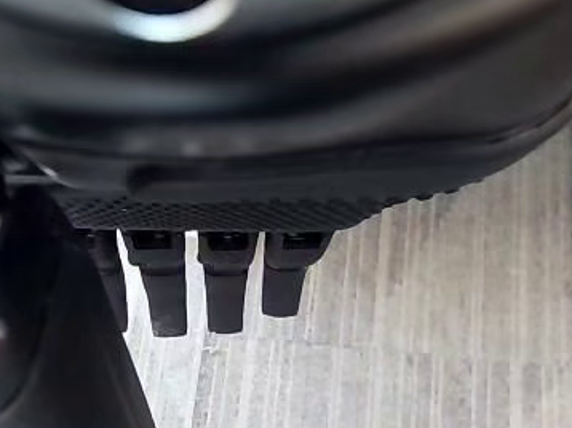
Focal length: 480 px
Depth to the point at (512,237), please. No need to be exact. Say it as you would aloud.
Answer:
Sixty-eight centimetres
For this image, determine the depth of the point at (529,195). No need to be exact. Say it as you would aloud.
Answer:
Sixty-nine centimetres
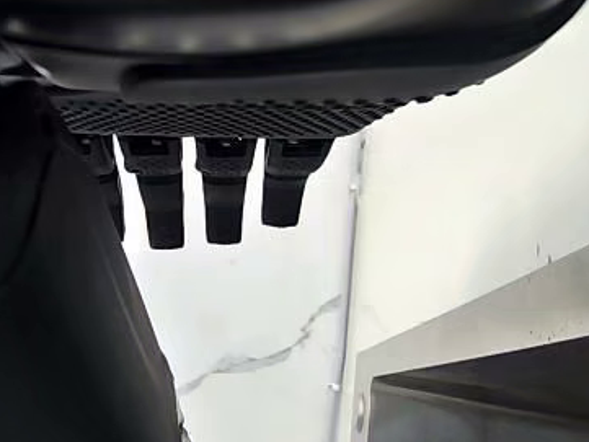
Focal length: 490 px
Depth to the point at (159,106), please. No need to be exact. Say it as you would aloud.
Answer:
Eight centimetres
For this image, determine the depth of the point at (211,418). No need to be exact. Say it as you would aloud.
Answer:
Forty-eight centimetres
